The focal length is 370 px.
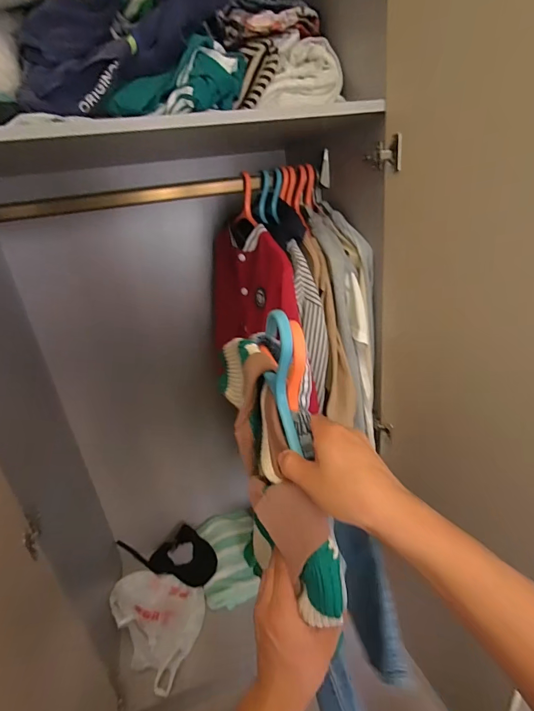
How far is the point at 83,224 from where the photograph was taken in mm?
1075

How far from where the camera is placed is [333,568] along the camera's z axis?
0.329m

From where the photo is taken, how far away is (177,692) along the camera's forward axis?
106.5 centimetres

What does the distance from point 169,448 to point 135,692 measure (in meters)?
0.700

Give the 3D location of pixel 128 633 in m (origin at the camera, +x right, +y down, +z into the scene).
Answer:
(-0.421, 0.847, 1.132)

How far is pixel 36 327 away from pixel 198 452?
2.316 ft

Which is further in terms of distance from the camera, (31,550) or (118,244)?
(118,244)

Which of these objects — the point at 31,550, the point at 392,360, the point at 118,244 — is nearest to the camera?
the point at 31,550

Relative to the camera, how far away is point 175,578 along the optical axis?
131.9cm

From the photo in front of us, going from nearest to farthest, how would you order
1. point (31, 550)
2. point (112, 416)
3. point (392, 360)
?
point (31, 550) → point (392, 360) → point (112, 416)

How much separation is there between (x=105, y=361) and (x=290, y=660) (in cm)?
110.3

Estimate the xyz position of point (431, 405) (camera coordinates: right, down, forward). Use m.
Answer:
(0.371, 0.113, 0.836)

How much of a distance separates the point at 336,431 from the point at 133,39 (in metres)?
0.712

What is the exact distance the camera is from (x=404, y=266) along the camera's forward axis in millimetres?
848

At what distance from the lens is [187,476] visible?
1438 mm

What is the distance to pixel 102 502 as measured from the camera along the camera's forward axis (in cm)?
132.6

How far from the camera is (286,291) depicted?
2.506ft

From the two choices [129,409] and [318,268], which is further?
[129,409]

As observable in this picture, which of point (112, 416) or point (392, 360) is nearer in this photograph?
point (392, 360)

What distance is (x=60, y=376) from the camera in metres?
1.163

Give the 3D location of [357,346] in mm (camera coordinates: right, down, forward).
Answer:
(207, -22, 853)

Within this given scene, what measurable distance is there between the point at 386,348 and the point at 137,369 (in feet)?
2.835

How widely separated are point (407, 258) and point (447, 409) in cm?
34.6
